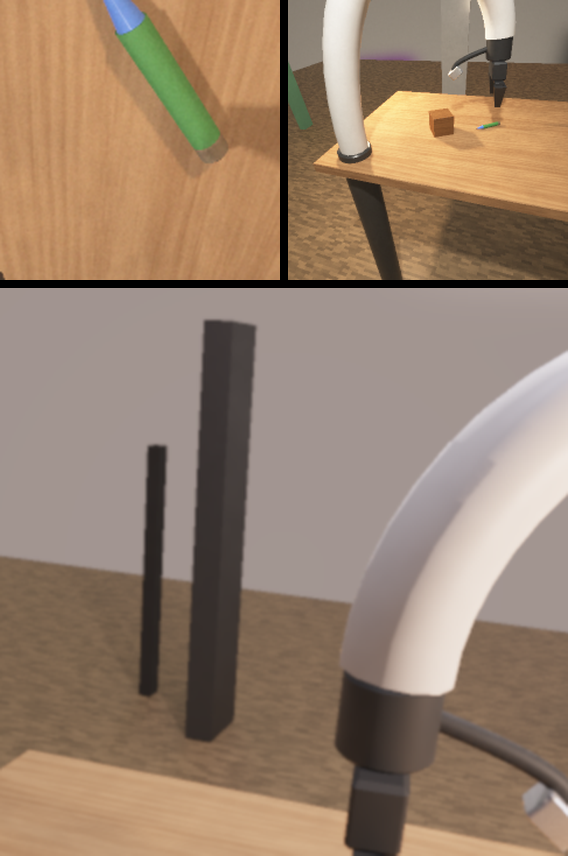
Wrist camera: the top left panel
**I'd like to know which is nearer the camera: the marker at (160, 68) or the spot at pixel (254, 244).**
the marker at (160, 68)

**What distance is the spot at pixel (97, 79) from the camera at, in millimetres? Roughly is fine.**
~191 millimetres

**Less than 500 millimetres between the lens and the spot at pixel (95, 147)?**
yes

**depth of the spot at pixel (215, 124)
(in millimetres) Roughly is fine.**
~198 millimetres

